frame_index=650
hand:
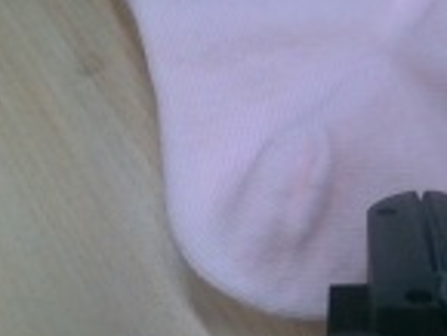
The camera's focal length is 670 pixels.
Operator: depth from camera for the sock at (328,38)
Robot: 12.7cm
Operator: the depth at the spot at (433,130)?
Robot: 10.5cm
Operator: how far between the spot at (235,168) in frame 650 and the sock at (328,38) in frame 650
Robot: 3.5cm
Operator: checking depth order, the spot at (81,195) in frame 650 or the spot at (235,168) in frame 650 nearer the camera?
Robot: the spot at (235,168) in frame 650
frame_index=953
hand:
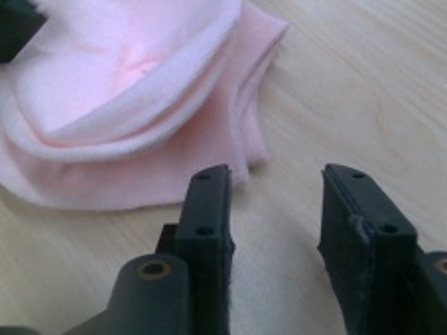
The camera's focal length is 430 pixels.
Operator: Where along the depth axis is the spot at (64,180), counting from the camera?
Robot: 12.1cm
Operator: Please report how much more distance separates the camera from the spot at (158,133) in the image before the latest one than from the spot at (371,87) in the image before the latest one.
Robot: 2.2cm
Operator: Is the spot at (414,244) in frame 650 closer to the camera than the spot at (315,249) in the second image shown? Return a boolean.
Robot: true
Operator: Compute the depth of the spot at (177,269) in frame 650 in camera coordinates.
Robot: 11.8cm
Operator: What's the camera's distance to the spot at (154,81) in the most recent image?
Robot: 9.8cm
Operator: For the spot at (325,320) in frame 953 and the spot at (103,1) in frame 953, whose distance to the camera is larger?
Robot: the spot at (103,1) in frame 953
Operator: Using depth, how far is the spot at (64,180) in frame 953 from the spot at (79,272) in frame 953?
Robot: 2.7cm
